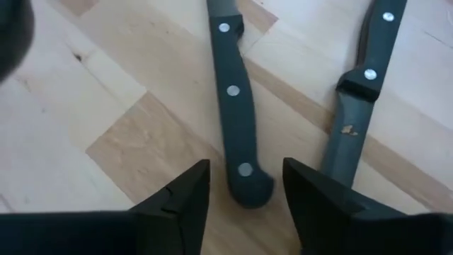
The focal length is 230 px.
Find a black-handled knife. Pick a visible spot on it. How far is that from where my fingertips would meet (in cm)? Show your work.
Where the fingertips would meet: at (249, 169), depth ≈ 11.0 cm
Black-handled knife: at (361, 82), depth ≈ 11.4 cm
Forward = object depth - fingertip depth = 11.4 - 11.0 = 0.4 cm
Right of the fingertips ≈ 5.7 cm
Down from the fingertips ≈ -4.3 cm
Distance = √(forward² + right² + down²) = √(0.4² + 5.7² + (-4.3)²) = 7.2 cm
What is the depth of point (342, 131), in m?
0.113
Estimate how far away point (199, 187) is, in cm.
8.0
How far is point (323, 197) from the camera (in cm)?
7.1
